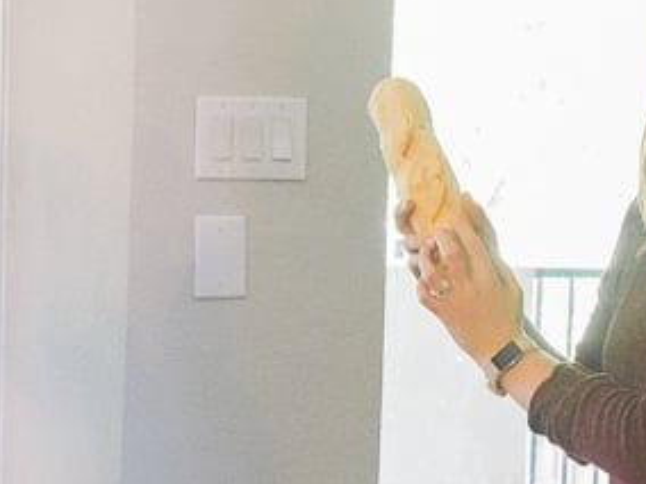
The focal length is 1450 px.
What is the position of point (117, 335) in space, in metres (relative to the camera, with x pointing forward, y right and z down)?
(1.87, -0.27, 0.12)

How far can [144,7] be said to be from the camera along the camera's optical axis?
1867 millimetres

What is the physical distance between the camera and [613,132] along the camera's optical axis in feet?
7.56

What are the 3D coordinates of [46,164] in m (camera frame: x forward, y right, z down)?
(1.85, -0.36, -0.10)

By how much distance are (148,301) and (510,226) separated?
65 centimetres

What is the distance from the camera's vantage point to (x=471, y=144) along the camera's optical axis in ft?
7.32

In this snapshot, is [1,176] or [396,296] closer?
[1,176]

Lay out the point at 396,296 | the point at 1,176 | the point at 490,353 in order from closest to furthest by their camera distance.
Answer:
the point at 490,353 < the point at 1,176 < the point at 396,296

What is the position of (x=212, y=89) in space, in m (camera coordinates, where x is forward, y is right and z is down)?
(1.90, -0.15, -0.20)

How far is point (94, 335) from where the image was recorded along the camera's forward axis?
1871mm

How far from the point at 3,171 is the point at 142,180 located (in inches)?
7.1

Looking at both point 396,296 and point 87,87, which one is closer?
point 87,87

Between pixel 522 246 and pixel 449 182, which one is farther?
pixel 522 246

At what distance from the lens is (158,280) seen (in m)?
1.89

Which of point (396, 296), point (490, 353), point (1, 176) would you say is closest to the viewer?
point (490, 353)

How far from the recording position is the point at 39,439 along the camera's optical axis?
186 cm

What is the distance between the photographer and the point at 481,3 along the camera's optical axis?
2.22 meters

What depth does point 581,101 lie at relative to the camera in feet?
7.49

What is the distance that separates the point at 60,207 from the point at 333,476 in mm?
522

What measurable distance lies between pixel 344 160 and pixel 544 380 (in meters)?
0.66

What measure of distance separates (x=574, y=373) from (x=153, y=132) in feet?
2.37

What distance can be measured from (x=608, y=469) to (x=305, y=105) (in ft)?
2.54

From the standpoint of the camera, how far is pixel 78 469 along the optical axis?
6.14ft
